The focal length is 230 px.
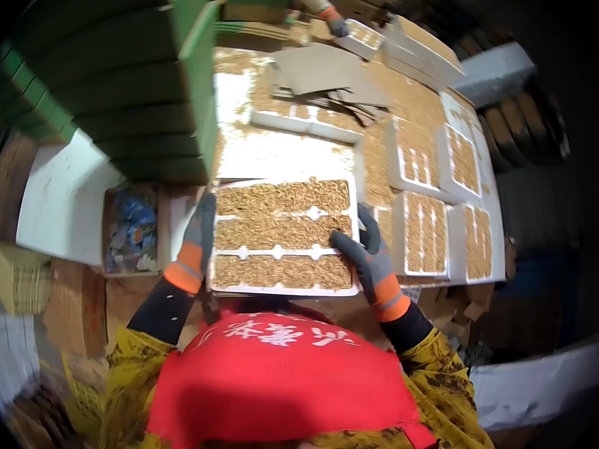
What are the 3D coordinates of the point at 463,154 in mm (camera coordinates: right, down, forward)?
(591, -260, 653)

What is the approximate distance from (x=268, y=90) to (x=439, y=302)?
2.248 metres

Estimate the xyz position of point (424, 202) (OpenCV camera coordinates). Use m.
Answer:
(0.388, -0.072, 0.639)

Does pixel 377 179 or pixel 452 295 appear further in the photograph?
pixel 452 295

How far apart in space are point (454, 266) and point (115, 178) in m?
1.089

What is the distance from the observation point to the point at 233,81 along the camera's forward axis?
0.719 meters

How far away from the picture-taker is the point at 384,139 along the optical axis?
2.422 ft

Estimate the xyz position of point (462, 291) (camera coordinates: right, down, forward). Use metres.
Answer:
(1.764, 0.711, 1.958)

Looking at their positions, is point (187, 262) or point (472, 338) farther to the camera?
point (472, 338)

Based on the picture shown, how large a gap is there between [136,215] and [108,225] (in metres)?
0.118

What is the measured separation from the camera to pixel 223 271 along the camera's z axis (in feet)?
1.164

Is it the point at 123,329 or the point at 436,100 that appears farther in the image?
the point at 436,100

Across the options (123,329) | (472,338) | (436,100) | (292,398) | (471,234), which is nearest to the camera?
(292,398)

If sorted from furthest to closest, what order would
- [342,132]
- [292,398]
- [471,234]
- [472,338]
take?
[472,338] → [342,132] → [471,234] → [292,398]

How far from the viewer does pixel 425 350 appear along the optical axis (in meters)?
0.268

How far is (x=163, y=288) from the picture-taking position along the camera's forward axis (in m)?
0.280

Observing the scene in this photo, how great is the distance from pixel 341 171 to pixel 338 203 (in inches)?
17.42

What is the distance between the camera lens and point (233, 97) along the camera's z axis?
0.702 meters

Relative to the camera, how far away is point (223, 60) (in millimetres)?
704

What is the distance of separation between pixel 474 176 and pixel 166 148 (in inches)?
37.40

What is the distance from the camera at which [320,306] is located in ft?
4.768

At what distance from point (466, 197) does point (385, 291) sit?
3.089 feet

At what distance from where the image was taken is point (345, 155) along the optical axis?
0.769 metres
